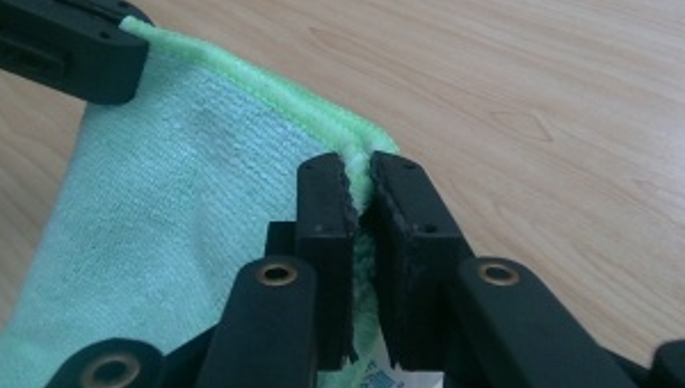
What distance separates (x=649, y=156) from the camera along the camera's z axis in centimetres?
22.9

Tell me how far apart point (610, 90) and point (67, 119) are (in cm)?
28.7

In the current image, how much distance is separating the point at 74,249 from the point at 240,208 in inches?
2.70

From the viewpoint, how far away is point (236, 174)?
0.363ft

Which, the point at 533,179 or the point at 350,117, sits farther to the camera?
the point at 533,179

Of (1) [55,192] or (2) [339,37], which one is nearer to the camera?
(1) [55,192]

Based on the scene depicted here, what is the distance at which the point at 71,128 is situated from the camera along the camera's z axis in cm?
25.4

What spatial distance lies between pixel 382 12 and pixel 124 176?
0.23 m

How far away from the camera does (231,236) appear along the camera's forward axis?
0.11 meters

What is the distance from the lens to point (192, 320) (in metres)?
0.12

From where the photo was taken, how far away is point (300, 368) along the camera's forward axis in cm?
5.4

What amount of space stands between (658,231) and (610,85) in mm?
92

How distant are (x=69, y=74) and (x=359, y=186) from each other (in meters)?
0.08

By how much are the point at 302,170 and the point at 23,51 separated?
0.09 meters

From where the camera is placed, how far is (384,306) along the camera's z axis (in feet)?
0.29

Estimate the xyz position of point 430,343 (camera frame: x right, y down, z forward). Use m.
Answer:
(0.013, 0.023, 0.079)

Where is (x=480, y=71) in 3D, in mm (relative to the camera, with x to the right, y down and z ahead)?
(75, -67, 272)

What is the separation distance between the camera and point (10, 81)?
28.4 centimetres

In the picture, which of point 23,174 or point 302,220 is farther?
point 23,174

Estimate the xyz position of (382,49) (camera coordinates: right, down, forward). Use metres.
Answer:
(0.023, -0.085, 0.288)

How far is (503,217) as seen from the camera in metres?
0.21

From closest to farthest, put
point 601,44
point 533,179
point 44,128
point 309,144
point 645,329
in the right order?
1. point 309,144
2. point 645,329
3. point 533,179
4. point 44,128
5. point 601,44

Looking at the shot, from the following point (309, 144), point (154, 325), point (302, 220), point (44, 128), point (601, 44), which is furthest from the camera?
point (601, 44)
